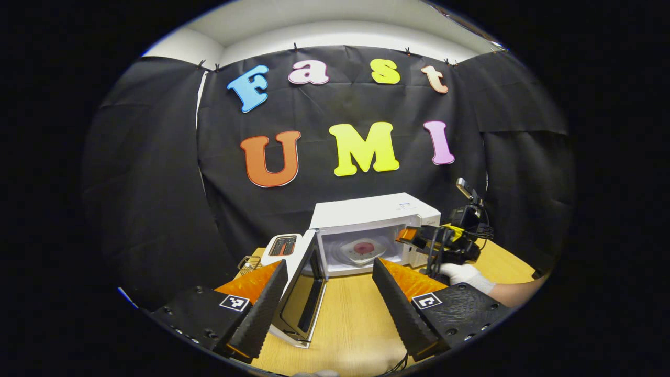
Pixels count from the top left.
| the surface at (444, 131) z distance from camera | 79.6 cm |
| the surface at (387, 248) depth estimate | 60.0 cm |
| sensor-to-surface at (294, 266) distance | 29.4 cm |
